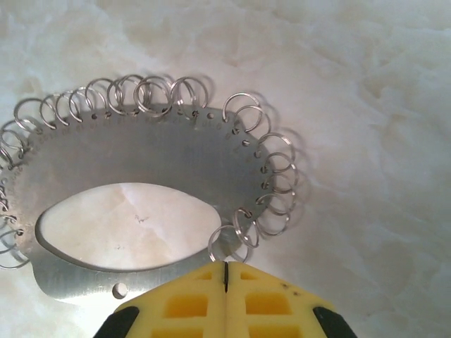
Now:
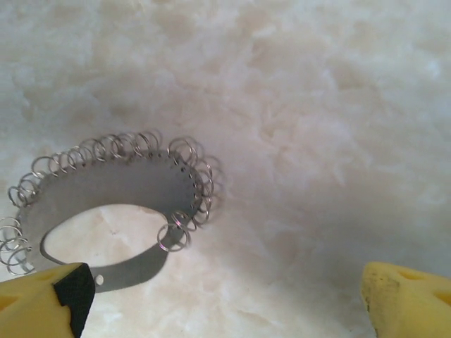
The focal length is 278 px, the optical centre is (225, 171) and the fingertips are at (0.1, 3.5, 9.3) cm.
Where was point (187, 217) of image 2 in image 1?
[252, 216]
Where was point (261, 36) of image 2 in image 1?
out of view
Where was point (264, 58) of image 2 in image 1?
out of view
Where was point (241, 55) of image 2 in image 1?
out of view
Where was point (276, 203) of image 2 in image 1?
[382, 200]
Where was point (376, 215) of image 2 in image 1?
out of view
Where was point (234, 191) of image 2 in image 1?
[319, 176]
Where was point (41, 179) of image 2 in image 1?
[31, 132]
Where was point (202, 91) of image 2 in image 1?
[270, 14]
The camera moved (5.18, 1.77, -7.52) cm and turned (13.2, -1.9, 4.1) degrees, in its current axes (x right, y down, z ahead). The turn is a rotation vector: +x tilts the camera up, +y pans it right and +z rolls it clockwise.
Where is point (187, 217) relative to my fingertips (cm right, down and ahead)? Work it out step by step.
Same point in image 1: (252, 216)
Lens distortion: small
Without the rotation = (252, 216) rotated by (-13.2, 1.9, -4.1) degrees = (269, 283)
Disparity in x = 269 - 187 = 82 px
Pixels from centre = 269 - 225 = 44 px
Depth = (focal length * move right - pixels from centre * move ahead) / disparity = (278 * 5.18 - 44 * (-7.52)) / 82 = (1440.04 - (-330.88)) / 82 = 1770.92 / 82 = 21.6 cm
Right of the camera = (x - centre x) * depth / focal length = (187 - 225) * 21.6 / 278 = -3.0 cm
Down from the camera = (y - centre y) * depth / focal length = (217 - 171) * 21.6 / 278 = 3.6 cm
From the fingertips = (right, down, depth) - fingertips = (-3.0, 3.6, 21.6) - (0.1, 3.5, 9.3) = (-3.1, 0.1, 12.3) cm
If I closed now, would that point be between the fingertips? no
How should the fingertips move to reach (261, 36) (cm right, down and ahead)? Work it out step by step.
Same point in image 1: out of view, so can't triangulate
Depth by eye ≈ 28.8 cm
Right of the camera ≈ 3.7 cm
Down from the camera ≈ -14.2 cm
From the fingertips = (right, down, depth) - fingertips = (3.7, -14.2, 28.8) - (0.1, 3.5, 9.3) = (3.6, -17.7, 19.5) cm
If I closed now, would that point be between the fingertips? no
